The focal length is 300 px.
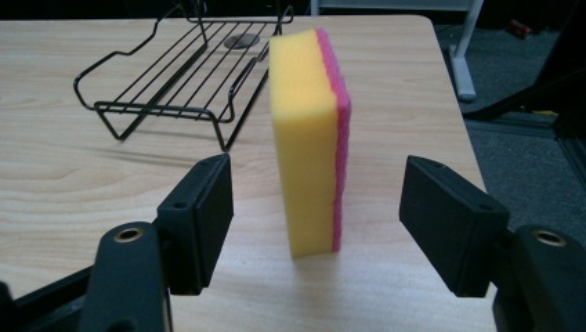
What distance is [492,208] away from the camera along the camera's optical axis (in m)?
0.070

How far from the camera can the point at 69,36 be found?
47.5 centimetres

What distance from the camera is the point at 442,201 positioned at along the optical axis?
0.080 m

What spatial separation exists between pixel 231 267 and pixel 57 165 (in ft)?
0.649

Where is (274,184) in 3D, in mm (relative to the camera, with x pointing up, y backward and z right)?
(-14, -228, -14)

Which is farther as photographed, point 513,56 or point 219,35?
point 513,56

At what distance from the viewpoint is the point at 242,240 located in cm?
19.8

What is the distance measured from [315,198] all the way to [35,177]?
0.257 metres

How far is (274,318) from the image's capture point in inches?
6.43

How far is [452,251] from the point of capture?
0.250 feet

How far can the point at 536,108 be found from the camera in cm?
113.0

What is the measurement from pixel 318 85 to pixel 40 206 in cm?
24.4

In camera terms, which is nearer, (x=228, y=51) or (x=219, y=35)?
(x=228, y=51)

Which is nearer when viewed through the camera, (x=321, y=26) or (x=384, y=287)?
(x=384, y=287)

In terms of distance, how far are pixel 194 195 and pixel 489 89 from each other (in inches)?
62.26

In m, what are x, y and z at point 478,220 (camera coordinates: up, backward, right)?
(-0.013, -0.069, 0.043)

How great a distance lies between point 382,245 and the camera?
0.187m

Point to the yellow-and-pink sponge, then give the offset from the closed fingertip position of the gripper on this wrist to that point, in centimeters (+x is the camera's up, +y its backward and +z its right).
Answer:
[308, 141], offset (1.6, -0.3, -0.3)
